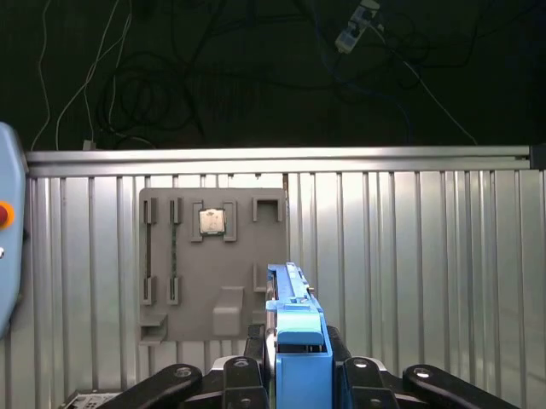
Input: Depth to the ribbed metal table seen at [426, 273], please. Tell me briefly.
Output: I'd say 50.7 cm.
Input: Where along the depth axis is the grey fixture plate seen at [214, 290], counting from the camera? Tell me briefly.
Output: Close to 48.0 cm.
Input: Estimate how far from the lens the spot at [282, 242] is. Tell me briefly.
Output: It's 48.8 cm away.
Input: Find the distance between the spot at [409, 85] and the camera. Tell me briefly.
Output: 136.6 cm or so.
Input: quick q: the disk seen at [296, 308] farther from cam than the processor chip seen at [212, 220]? Answer yes or no.
Output: No
